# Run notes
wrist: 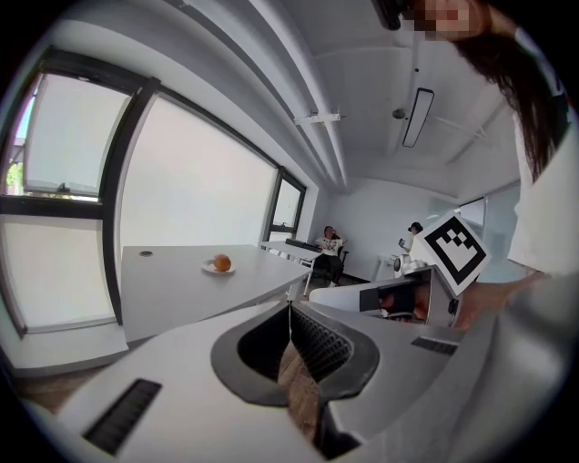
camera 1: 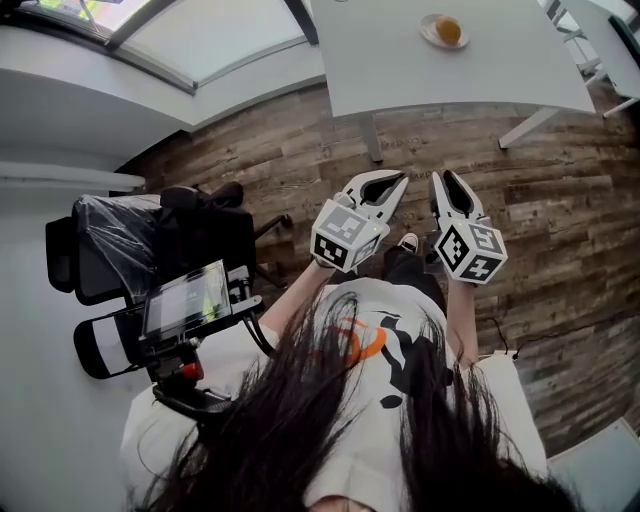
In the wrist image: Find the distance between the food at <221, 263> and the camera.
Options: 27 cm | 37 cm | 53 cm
53 cm
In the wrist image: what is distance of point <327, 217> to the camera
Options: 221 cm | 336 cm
336 cm
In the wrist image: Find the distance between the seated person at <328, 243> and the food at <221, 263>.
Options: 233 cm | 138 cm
233 cm
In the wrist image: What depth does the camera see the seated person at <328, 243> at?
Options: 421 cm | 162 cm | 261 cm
261 cm
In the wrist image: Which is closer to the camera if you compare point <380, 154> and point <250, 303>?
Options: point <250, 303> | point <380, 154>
point <250, 303>
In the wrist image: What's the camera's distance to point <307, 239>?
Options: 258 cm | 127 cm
258 cm
